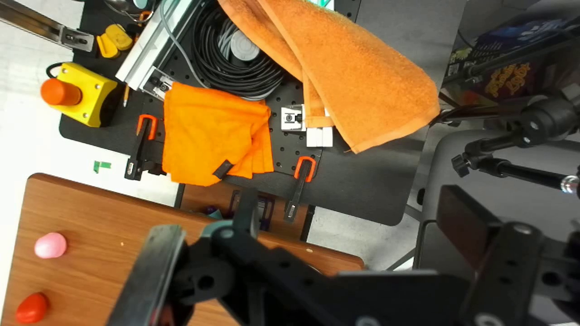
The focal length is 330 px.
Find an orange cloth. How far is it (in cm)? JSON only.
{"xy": [216, 122], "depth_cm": 51.4}
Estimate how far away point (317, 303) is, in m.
0.076
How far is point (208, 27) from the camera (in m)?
0.509
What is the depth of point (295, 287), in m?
0.082
